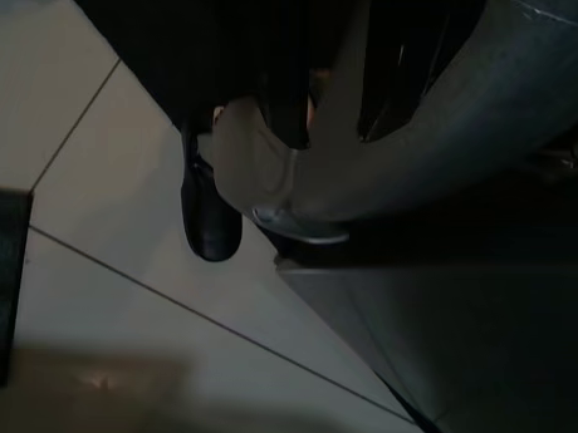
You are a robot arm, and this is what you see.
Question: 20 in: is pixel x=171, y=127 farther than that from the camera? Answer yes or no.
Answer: Yes.

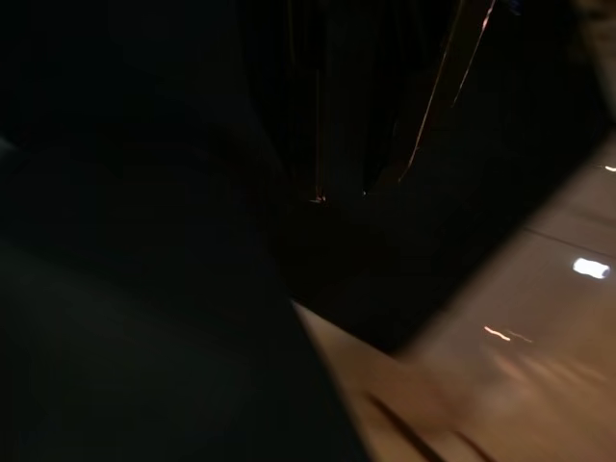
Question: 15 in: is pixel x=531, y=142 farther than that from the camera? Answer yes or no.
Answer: Yes.

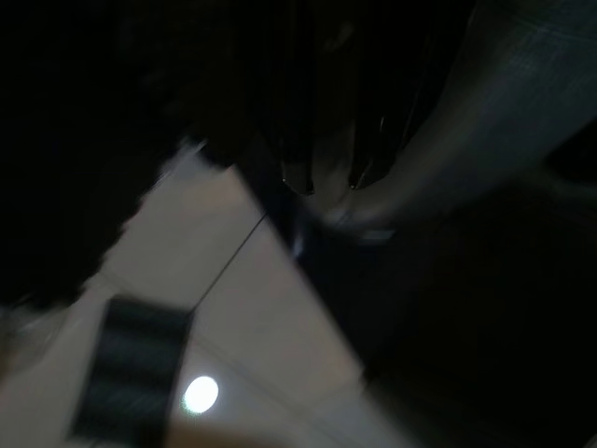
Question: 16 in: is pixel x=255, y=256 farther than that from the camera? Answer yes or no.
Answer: Yes.

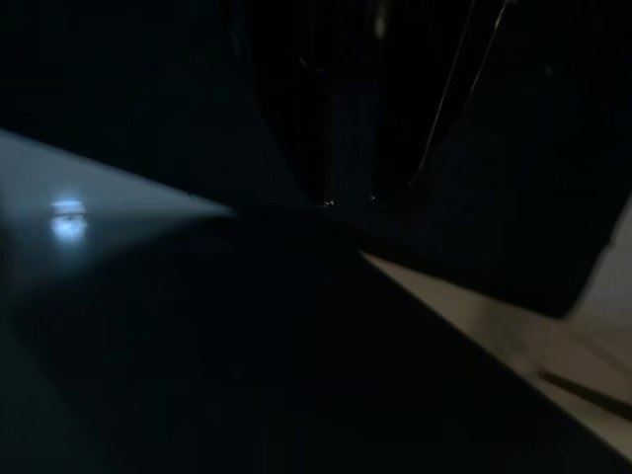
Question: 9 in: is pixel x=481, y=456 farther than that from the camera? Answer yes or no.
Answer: No.

